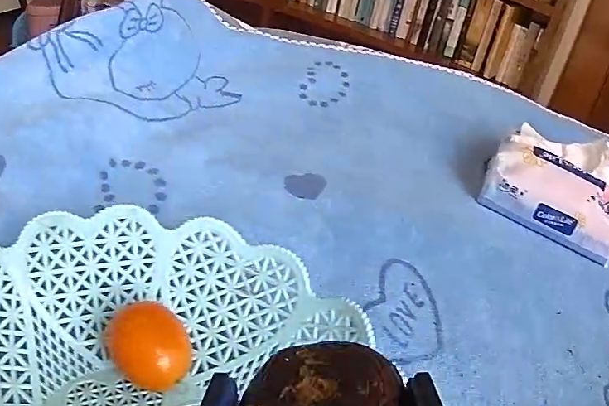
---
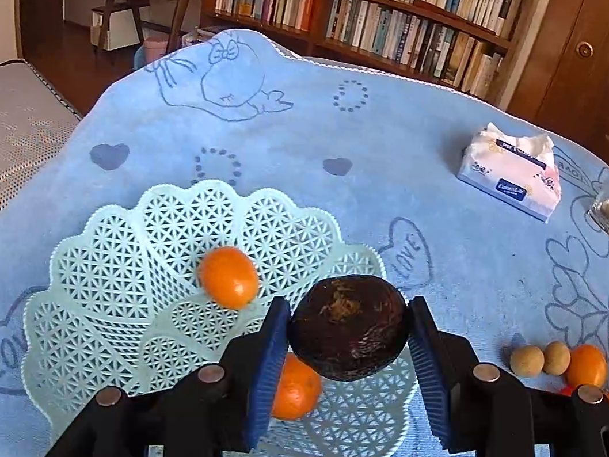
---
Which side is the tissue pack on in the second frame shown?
right
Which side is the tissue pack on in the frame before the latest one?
right
